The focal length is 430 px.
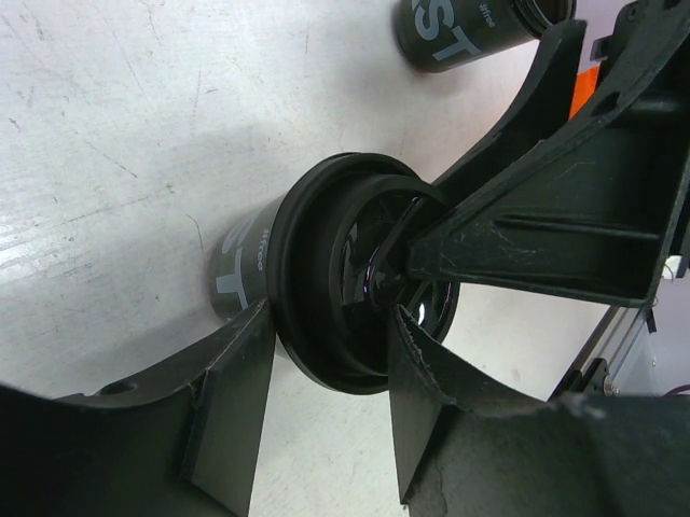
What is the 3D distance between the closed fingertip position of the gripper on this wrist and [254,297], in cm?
2.7

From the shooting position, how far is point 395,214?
0.15 meters

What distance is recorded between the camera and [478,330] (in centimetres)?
36.5

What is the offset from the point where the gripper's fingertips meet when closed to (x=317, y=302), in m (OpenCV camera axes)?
(-0.003, -0.005, -0.019)

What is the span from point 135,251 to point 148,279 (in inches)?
0.56

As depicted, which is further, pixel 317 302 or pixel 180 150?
pixel 180 150

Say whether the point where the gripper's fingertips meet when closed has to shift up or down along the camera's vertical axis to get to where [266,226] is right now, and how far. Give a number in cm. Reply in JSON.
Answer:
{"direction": "up", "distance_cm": 3.0}

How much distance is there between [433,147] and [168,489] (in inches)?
12.59

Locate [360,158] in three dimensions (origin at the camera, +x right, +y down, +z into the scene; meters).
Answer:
(0.006, -0.037, 0.150)

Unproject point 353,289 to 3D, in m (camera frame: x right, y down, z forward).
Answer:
(0.003, 0.008, 0.138)

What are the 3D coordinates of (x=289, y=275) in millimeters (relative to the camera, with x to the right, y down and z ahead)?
(-17, 4, 133)

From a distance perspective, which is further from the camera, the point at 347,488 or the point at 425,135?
the point at 425,135

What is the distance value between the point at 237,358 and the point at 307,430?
0.17 metres

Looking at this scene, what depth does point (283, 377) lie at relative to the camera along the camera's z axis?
0.785 feet

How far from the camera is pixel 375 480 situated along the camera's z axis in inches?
10.98

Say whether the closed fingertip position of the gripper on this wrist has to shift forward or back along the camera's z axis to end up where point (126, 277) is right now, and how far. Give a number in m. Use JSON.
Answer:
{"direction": "forward", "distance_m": 0.042}

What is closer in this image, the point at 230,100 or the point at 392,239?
the point at 392,239

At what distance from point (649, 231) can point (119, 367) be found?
21.2 centimetres

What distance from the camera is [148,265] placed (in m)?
0.20

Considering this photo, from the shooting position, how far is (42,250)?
17.1 centimetres

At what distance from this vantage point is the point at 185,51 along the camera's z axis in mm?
215

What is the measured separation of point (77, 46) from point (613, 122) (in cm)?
21.4

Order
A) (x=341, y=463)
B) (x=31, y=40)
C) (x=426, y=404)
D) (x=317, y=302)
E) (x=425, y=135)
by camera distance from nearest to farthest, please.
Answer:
(x=426, y=404) → (x=317, y=302) → (x=31, y=40) → (x=341, y=463) → (x=425, y=135)

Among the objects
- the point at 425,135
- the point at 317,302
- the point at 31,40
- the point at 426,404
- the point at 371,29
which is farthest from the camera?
the point at 425,135

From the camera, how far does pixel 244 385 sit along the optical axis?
0.339 feet

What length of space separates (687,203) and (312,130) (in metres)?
0.19

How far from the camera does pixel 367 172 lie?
6.02 inches
